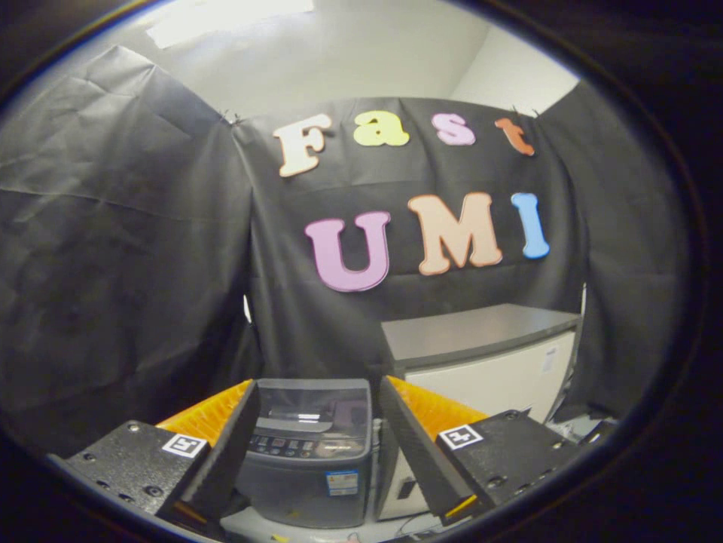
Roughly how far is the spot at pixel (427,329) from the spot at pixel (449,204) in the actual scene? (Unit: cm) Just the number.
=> 57.3
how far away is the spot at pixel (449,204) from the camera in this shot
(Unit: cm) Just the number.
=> 83.8
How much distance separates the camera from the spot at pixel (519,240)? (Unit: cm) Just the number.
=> 82.8
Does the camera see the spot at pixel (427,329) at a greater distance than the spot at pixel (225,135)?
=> No.
